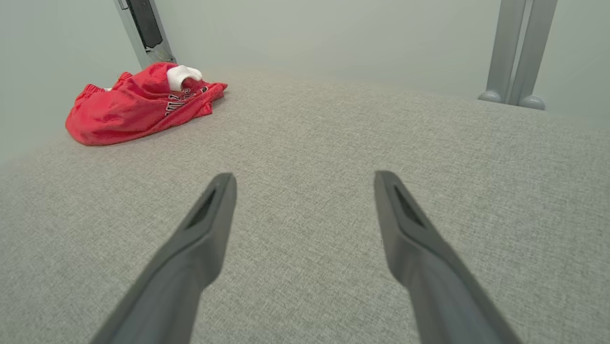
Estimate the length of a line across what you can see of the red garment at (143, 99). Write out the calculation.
True span ≈ 6.6 cm
Endpoints: (136, 74), (154, 132)
Span in pixels = √((154 - 136)² + (132 - 74)²) = 61 px
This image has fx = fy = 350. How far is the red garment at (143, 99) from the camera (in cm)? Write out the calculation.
Distance from the camera = focal length × true span / span in pixels = 350 × 6.6 / 61 = 37.9 cm
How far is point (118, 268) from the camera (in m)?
0.24
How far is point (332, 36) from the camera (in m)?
0.79
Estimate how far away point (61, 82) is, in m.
0.81
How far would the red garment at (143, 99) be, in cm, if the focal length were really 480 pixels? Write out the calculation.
Distance from the camera = focal length × true span / span in pixels = 480 × 6.6 / 61 = 51.9 cm
